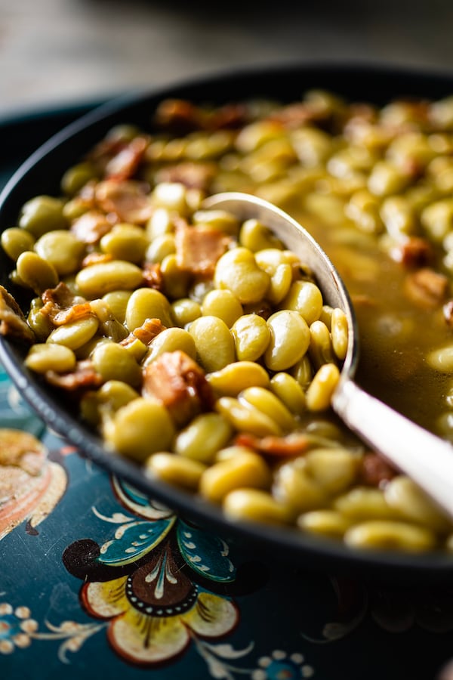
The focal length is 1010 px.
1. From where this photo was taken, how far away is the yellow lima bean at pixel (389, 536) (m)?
0.246 m.
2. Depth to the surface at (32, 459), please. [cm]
31.9 cm.
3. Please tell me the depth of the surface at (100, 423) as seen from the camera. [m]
0.274 m.
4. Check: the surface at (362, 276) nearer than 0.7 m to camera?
Yes.
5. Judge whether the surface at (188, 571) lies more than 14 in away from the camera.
No.
